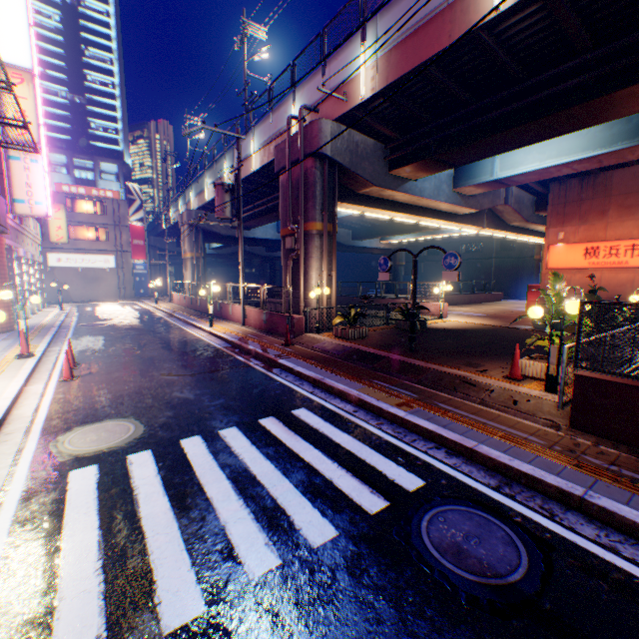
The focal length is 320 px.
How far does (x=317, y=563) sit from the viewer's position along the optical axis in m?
3.19

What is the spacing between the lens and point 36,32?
171 feet

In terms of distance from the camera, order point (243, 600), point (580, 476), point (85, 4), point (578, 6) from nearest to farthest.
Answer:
point (243, 600) → point (580, 476) → point (578, 6) → point (85, 4)

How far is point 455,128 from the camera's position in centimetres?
1250

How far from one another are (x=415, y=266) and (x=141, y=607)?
32.3ft

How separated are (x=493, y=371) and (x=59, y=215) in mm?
34008

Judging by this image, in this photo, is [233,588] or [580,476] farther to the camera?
[580,476]

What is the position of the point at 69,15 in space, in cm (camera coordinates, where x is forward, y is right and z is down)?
(5409, -4235, -5147)

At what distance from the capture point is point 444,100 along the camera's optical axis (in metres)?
12.4

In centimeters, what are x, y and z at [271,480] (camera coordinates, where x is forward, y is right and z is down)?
(448, -68, 226)

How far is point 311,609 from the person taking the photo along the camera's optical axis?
9.00 feet

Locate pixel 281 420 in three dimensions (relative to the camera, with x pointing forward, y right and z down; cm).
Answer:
(637, -77, 202)

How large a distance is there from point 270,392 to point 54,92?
75140 mm

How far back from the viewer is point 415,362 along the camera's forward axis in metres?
9.06

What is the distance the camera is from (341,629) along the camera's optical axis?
259 centimetres

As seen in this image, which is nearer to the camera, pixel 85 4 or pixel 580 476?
pixel 580 476

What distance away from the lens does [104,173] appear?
194 ft

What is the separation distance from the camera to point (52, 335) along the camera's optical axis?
1432 centimetres

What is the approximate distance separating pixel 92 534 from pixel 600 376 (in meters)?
7.50

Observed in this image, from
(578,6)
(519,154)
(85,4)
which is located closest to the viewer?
(578,6)

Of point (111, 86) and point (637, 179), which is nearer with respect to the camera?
point (637, 179)

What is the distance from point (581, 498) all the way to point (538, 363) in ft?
14.4

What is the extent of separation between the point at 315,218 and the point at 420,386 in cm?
939
